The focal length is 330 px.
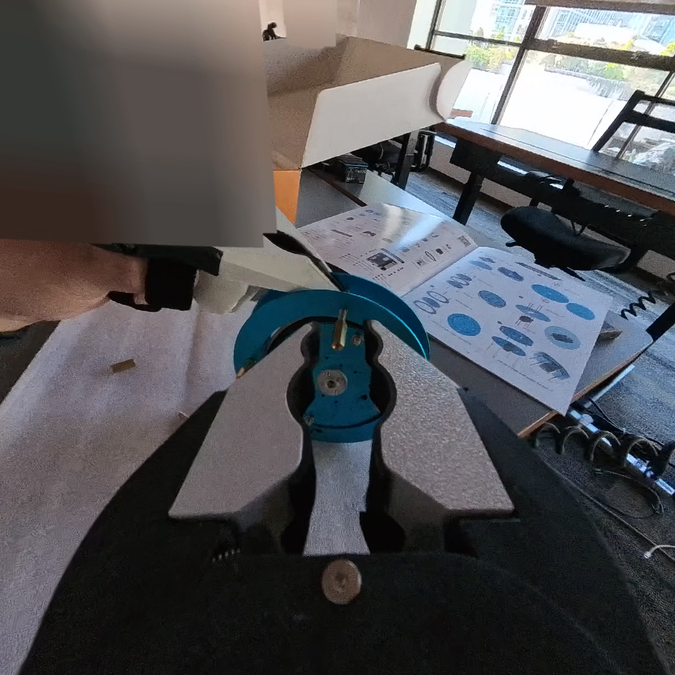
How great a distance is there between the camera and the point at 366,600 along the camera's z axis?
4.6 cm

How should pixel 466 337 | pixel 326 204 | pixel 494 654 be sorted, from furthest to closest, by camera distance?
1. pixel 326 204
2. pixel 466 337
3. pixel 494 654

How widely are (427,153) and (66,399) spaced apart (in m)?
2.568

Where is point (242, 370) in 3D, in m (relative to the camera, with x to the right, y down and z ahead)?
(-0.056, 0.021, 0.195)

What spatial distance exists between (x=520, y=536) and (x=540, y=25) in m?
4.274

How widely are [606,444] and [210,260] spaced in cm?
50.5

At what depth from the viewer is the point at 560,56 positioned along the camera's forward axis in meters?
2.858

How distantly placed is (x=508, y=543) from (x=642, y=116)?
2206 mm

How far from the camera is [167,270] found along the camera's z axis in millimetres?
164

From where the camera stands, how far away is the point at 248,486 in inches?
2.65

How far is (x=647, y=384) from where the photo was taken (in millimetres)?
1517

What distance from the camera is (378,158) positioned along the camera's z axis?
6.360 feet

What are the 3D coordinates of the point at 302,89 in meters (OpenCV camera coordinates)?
(-0.072, -0.511, 0.711)

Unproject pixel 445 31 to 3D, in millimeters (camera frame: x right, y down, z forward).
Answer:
(1148, -3239, 3639)

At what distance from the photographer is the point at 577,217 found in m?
1.186

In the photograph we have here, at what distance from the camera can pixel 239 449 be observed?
7.6 cm

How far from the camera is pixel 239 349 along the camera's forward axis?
7.78 inches

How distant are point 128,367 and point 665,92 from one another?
12.241 feet

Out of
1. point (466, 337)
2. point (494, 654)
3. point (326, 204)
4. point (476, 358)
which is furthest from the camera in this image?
point (326, 204)

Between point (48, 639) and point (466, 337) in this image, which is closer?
point (48, 639)

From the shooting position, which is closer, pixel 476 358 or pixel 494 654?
pixel 494 654

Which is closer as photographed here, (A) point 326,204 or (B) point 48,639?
(B) point 48,639

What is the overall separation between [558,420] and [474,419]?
147.7 cm
